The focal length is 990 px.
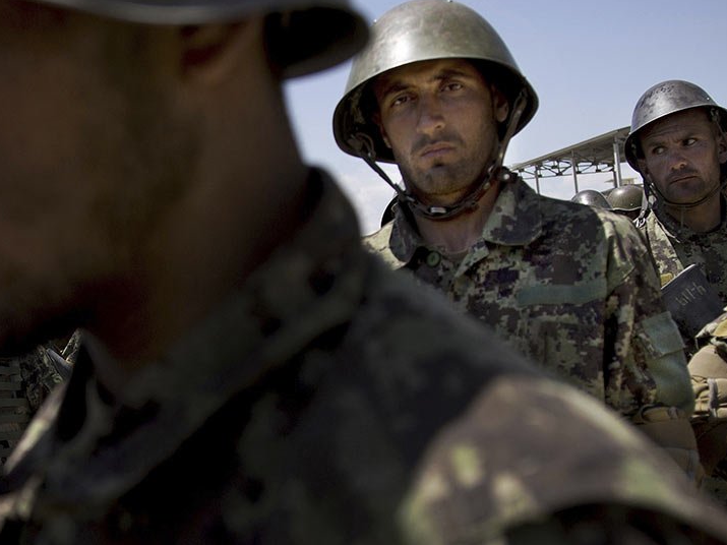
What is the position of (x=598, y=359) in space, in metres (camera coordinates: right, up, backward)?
(0.79, -0.30, -3.47)

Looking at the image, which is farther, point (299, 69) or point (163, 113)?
point (299, 69)

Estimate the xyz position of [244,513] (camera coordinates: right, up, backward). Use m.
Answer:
(-0.11, -0.22, -0.87)

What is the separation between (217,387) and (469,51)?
3221 mm

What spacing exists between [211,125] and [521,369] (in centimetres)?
41

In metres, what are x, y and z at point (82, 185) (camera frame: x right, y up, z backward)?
(-0.27, 0.09, -0.95)

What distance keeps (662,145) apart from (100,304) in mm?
6241

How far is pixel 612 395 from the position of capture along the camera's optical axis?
3489 millimetres

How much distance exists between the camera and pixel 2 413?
21.7 ft

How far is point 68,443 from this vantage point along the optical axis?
110 centimetres

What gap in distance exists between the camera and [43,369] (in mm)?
6792

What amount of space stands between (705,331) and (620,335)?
16.1 inches

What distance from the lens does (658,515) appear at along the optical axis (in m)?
0.76

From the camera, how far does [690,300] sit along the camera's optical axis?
4996 millimetres

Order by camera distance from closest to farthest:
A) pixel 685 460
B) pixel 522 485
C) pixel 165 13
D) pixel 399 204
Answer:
pixel 522 485 < pixel 165 13 < pixel 685 460 < pixel 399 204

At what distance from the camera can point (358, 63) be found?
4176 mm

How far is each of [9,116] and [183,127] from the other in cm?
18

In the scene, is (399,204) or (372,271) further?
(399,204)

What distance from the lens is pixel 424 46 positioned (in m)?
3.95

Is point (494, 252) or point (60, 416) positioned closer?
point (60, 416)

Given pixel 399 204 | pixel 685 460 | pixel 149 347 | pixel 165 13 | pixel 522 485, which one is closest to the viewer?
pixel 522 485

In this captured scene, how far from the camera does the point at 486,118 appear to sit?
4038mm

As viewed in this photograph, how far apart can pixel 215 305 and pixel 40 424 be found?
41cm
